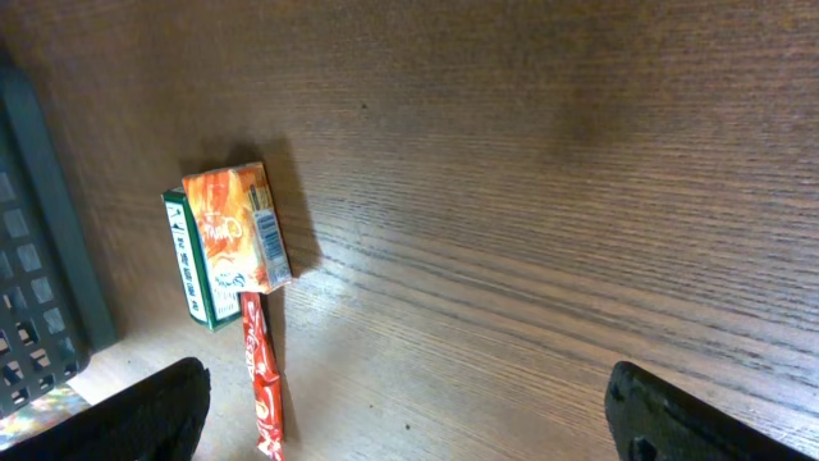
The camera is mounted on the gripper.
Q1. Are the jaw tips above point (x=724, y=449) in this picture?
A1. Yes.

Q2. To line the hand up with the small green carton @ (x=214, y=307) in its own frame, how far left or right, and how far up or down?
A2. Left by 13.2 cm, down by 9.5 cm.

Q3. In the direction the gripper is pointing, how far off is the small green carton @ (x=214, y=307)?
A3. About 16.2 cm.

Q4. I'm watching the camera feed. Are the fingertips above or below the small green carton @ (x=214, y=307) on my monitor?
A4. Below.

